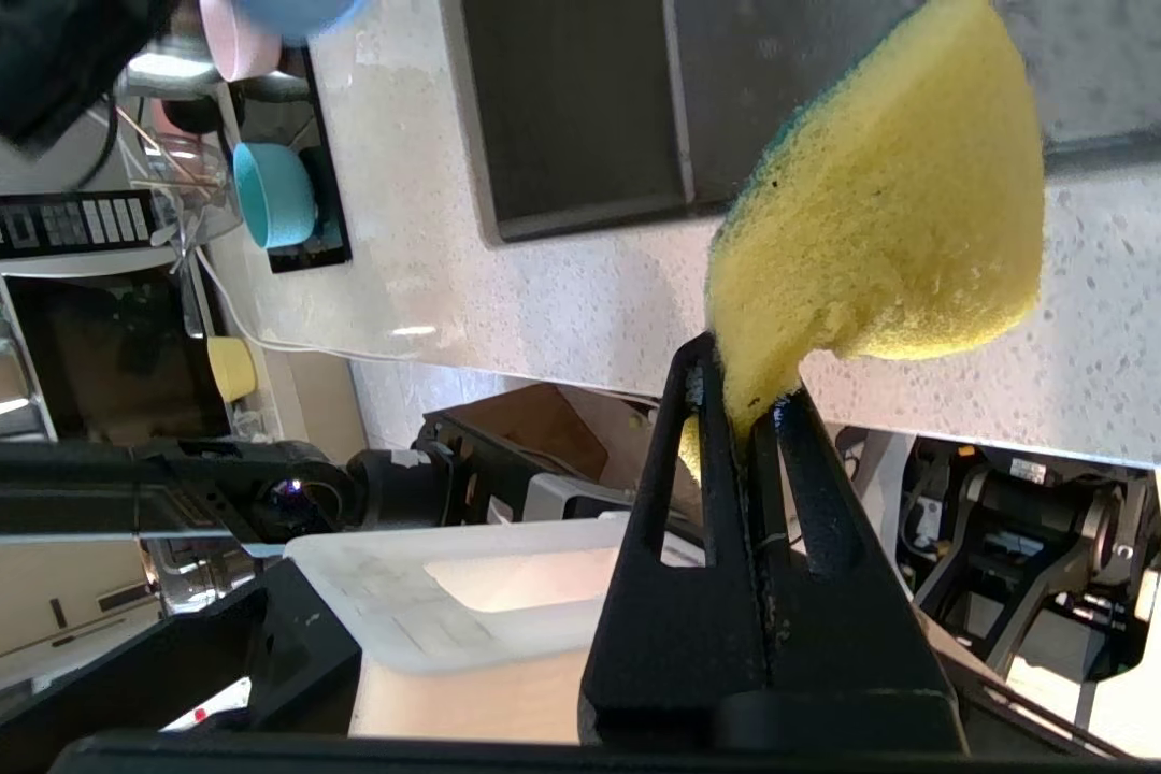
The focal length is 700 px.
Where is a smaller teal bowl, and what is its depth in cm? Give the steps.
Position in the image: (273, 186)
Edges: (264, 143), (286, 245)
Apparent size = √((286 - 264)² + (245 - 143)²) = 104 px
Real size ≈ 11.8 cm
Depth = focal length · real size / apparent size = 700 · 11.8 / 104 = 79.4 cm
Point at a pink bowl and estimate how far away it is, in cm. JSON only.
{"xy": [245, 49], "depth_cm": 75.0}
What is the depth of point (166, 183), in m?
1.134
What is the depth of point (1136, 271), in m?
0.241
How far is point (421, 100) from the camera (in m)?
0.549
